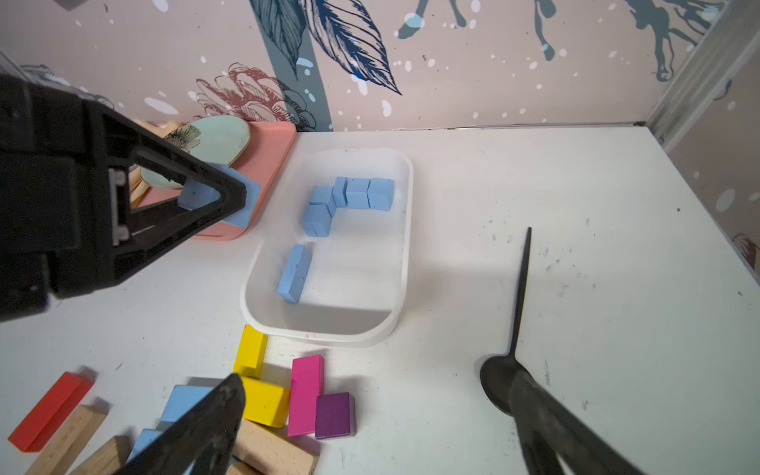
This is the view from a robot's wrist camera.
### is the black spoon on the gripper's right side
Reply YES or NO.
YES.

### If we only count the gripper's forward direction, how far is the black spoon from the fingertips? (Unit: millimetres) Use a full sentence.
The along-axis distance from the fingertips to the black spoon works out to 107 mm.

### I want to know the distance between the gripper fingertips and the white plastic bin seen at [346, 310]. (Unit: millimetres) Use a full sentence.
Measured from the fingertips, the white plastic bin is 214 mm away.

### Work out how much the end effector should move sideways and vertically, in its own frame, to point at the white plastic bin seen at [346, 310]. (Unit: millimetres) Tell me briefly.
The gripper should go 37 mm left and 120 mm down.

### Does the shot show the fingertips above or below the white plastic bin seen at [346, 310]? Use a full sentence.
The fingertips appear below the white plastic bin seen at [346, 310] in the shot.

